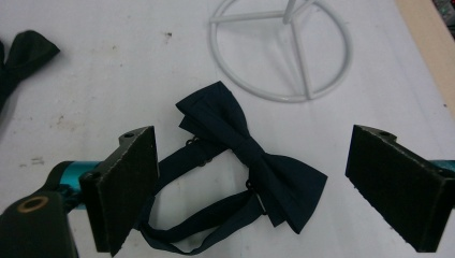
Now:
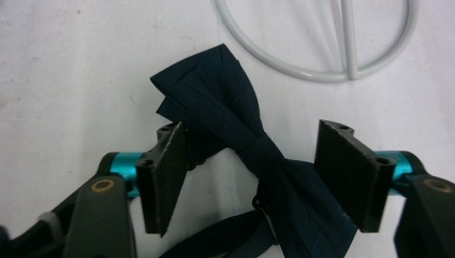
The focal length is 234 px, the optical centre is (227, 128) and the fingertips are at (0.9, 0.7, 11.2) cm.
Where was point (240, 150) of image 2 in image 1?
[235, 149]
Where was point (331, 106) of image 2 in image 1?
[297, 118]
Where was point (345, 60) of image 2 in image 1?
[303, 87]
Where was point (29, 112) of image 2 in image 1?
[91, 132]
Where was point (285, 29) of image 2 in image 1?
[262, 68]
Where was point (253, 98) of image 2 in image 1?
[242, 114]
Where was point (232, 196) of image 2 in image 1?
[231, 182]
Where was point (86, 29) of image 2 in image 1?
[126, 76]
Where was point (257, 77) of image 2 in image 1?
[244, 101]
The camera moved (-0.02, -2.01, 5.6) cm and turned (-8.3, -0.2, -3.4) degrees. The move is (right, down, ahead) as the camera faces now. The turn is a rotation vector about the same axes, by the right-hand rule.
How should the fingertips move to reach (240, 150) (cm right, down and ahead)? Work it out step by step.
Same point in image 1: (235, 149)
Lens distortion: small
With the camera's turn undone = (235, 149) rotated by (8.3, 0.2, 3.4) degrees = (236, 116)
Parallax in y = 116 - 150 = -34 px
Pixels from centre = 116 - 128 = -12 px
Depth = (focal length * move down - pixels from centre * move ahead) / parallax = (234 * (-2.01) - (-12) * 5.6) / (-34) = (-470.34 - (-67.2)) / (-34) = -403.14 / (-34) = 11.9 cm
Right of the camera = (x - centre x) * depth / focal length = (240 - 227) * 11.9 / 234 = 0.7 cm
Down from the camera = (y - centre y) * depth / focal length = (150 - 128) * 11.9 / 234 = 1.1 cm
From the fingertips = (right, down, depth) - fingertips = (0.7, 1.1, 11.9) - (0.9, 0.7, 11.2) = (-0.2, 0.4, 0.7) cm
Is that point where the fingertips would close? yes
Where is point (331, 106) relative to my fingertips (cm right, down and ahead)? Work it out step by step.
Same point in image 1: (297, 118)
Lens distortion: small
With the camera's turn undone = (297, 118) rotated by (8.3, 0.2, 3.4) degrees = (300, 88)
Parallax in x = 300 - 331 = -31 px
Pixels from centre = 300 - 227 = 73 px
Depth = (focal length * move right - pixels from centre * move ahead) / parallax = (234 * (-0.02) - 73 * 5.6) / (-31) = (-4.68 - 408.8) / (-31) = -413.48 / (-31) = 13.3 cm
Right of the camera = (x - centre x) * depth / focal length = (331 - 227) * 13.3 / 234 = 5.9 cm
Down from the camera = (y - centre y) * depth / focal length = (106 - 128) * 13.3 / 234 = -1.3 cm
From the fingertips = (right, down, depth) - fingertips = (5.9, -1.3, 13.3) - (0.9, 0.7, 11.2) = (5.0, -2.0, 2.1) cm
Is that point where the fingertips would close? no
